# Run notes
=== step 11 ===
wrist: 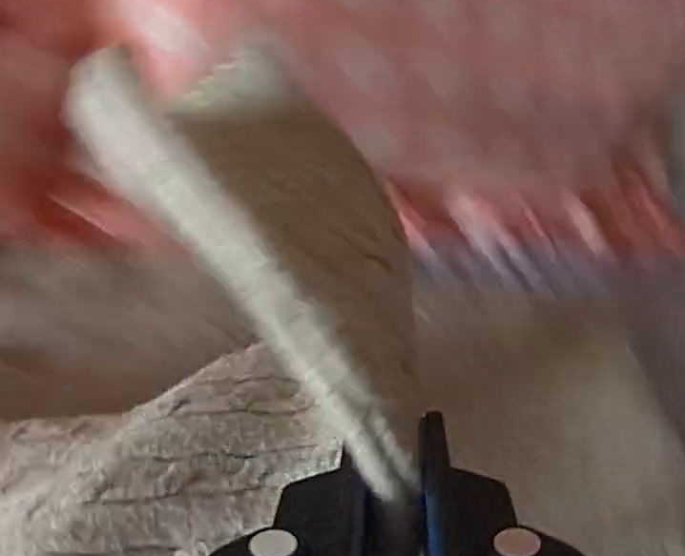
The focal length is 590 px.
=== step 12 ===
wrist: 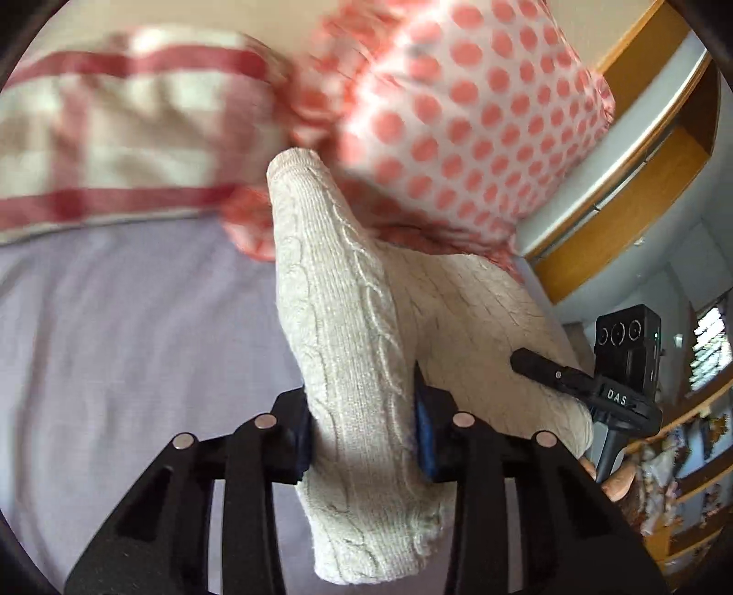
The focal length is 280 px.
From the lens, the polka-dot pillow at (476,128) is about 240 mm away.
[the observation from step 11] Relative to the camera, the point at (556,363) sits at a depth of 293 mm.
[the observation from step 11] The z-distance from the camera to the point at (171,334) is 237 mm.
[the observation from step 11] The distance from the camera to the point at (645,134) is 381 mm.
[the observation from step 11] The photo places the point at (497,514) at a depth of 82 mm.
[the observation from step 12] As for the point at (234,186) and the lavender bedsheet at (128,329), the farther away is the point at (234,186).
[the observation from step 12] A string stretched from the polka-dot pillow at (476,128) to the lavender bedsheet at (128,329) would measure 351 mm.
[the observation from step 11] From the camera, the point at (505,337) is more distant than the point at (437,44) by 42 mm.
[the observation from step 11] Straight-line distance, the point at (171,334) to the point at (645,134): 351 mm.
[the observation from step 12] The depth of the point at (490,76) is 190 mm.
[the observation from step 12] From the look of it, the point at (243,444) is 65 mm from the camera.
